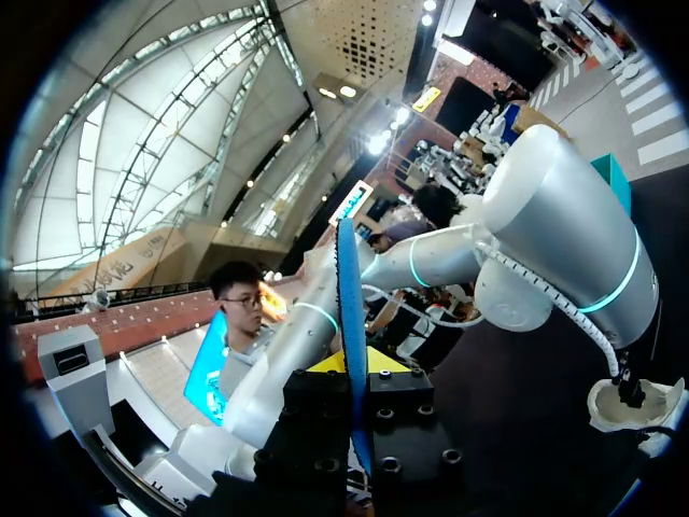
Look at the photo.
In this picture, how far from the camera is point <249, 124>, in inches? 153.5 in.
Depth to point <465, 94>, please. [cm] I'd say 443.5 cm.
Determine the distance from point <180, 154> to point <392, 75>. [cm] Around 565.3 cm, point to point.
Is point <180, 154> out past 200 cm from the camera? Yes
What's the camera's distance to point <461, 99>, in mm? 4524 mm.
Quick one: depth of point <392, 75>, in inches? Approximately 183.7 in.
